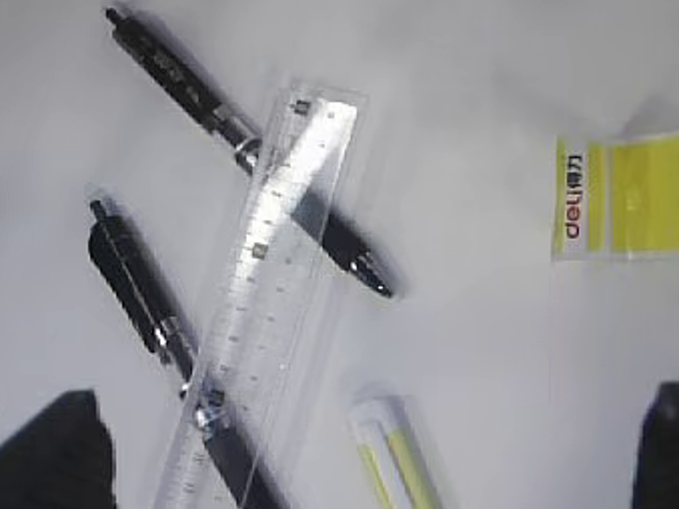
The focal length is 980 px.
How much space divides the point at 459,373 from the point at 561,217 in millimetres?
62

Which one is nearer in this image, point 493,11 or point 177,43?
point 493,11

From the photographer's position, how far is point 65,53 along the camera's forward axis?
372 millimetres

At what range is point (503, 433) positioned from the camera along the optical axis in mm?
314

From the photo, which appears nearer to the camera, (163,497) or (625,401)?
(625,401)

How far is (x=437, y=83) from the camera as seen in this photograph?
32.9cm

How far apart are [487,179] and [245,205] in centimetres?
8.5

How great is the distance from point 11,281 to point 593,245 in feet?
0.698

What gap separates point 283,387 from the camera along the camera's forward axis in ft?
1.099

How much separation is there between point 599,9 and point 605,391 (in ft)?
0.403

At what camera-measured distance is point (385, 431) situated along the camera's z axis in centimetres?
31.5

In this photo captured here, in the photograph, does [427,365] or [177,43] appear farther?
[177,43]

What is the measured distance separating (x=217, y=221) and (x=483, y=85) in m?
0.104

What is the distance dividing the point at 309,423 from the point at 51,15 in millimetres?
183

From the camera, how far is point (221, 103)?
34.8cm

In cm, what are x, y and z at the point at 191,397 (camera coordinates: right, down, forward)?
(-5.0, 4.8, 33.7)

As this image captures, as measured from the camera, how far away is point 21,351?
368 mm

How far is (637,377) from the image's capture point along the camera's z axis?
303 mm

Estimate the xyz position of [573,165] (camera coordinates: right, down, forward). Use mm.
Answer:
(72, -27, 297)

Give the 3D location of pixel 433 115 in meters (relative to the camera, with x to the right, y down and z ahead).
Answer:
(0.032, -0.047, 0.329)

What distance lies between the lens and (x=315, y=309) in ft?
1.096
